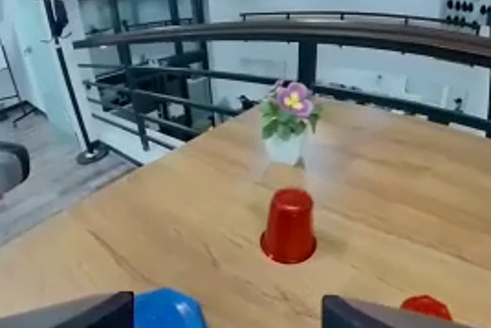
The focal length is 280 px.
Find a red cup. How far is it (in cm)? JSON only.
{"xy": [290, 224], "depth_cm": 30.6}
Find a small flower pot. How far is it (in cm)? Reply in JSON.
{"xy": [283, 116], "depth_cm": 44.0}
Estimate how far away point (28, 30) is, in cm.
222.6
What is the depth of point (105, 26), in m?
4.953
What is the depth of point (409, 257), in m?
0.309
